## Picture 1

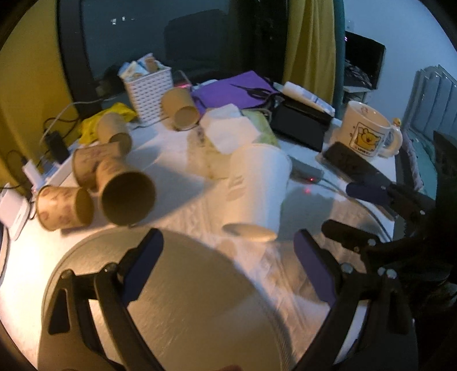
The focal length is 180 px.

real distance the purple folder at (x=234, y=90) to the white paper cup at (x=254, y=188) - 31.8 centimeters
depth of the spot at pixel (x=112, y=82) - 34.6 centimeters
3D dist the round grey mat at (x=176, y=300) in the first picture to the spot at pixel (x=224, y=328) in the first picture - 5.3 centimeters
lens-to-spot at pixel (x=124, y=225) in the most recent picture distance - 18.3 centimeters
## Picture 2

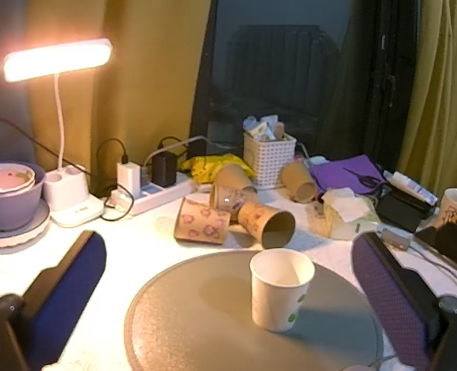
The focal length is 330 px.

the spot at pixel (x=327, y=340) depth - 34.5 centimeters
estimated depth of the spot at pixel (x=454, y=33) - 95.7 centimeters
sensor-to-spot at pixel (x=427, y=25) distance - 95.3 centimeters
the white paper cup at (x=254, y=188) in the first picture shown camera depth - 15.1 centimeters
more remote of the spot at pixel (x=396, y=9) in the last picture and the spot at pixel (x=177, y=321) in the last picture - The spot at pixel (x=396, y=9) in the last picture
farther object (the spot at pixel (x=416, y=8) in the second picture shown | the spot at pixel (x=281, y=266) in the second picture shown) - The spot at pixel (x=416, y=8) in the second picture shown
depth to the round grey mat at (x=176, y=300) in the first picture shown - 13.6 centimeters
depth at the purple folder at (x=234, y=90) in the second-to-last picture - 37.4 centimeters
